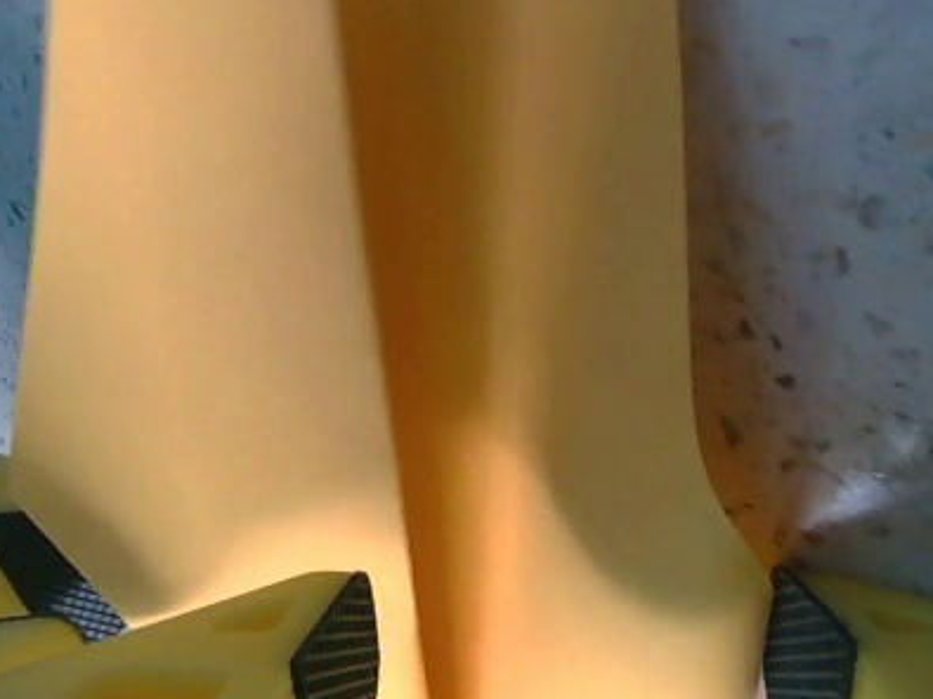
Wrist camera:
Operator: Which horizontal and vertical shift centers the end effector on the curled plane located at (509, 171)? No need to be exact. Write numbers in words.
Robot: one centimetre to the left; four centimetres up
